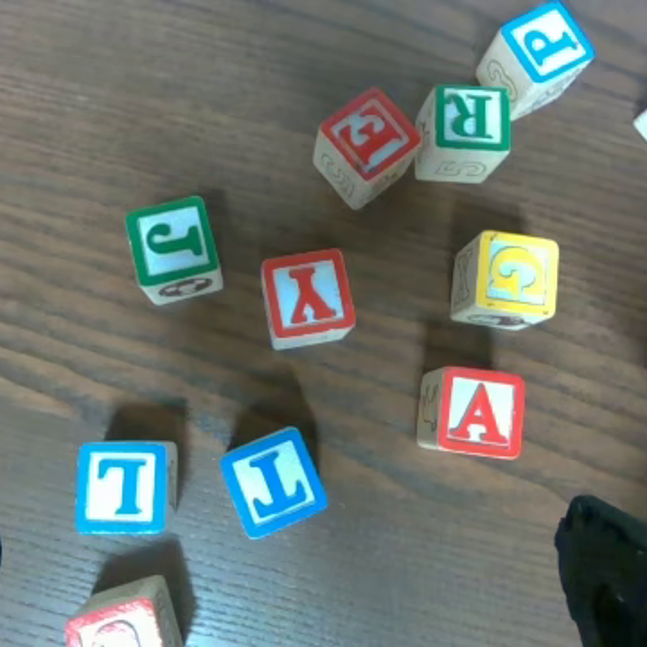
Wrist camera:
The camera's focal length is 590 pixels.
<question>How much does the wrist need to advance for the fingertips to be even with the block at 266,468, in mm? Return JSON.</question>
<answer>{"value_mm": 89}</answer>
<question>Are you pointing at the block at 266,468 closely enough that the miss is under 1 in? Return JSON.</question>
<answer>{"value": false}</answer>
